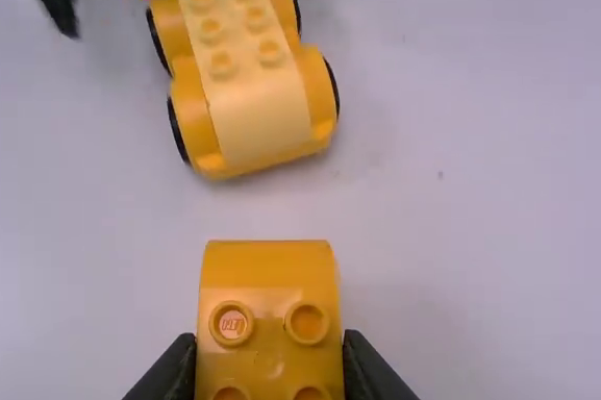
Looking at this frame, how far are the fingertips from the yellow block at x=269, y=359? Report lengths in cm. 1.1 cm
